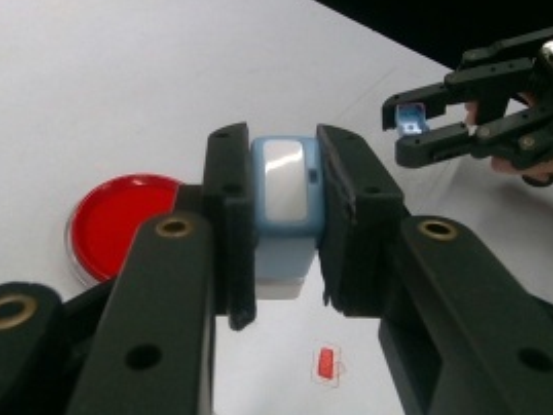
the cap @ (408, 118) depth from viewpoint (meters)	0.279
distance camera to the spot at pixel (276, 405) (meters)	0.198
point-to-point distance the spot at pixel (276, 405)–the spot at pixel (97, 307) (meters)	0.146
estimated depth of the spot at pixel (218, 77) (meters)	0.362
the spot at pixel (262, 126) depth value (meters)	0.333
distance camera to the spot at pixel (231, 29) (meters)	0.422
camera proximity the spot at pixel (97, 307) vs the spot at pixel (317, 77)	spot at pixel (97, 307)
